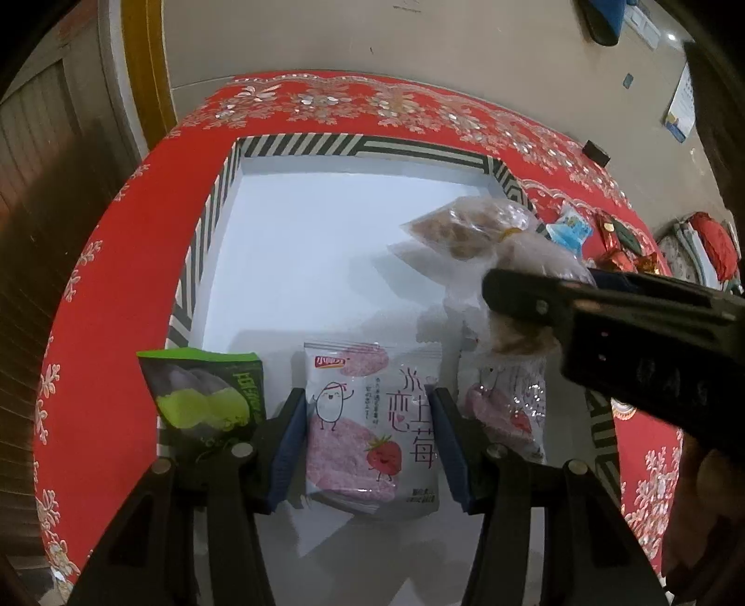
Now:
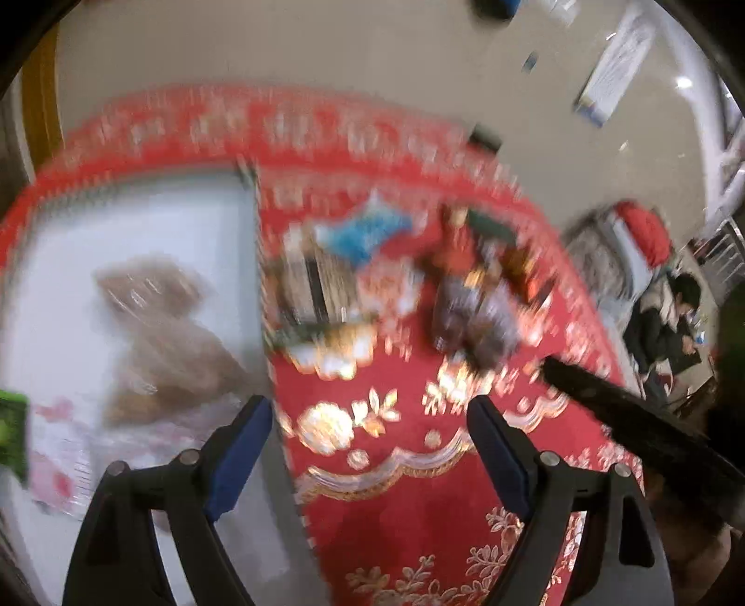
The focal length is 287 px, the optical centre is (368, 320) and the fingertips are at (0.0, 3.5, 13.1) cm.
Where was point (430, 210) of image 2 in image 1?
[590, 216]
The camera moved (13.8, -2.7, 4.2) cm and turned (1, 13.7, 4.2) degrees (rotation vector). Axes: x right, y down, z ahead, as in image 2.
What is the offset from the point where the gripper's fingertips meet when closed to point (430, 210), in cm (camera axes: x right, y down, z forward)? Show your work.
In image 1: (590, 216)
Lens distortion: too large to triangulate
Depth by eye ≈ 29.9 cm
Right of the camera ≈ 7.0 cm
Down from the camera ≈ -12.3 cm
Offset = (right, down, depth) - fingertips = (7.0, -12.3, 29.9) - (0.0, 3.5, 13.1) = (7.0, -15.8, 16.8) cm
Between the fingers? no
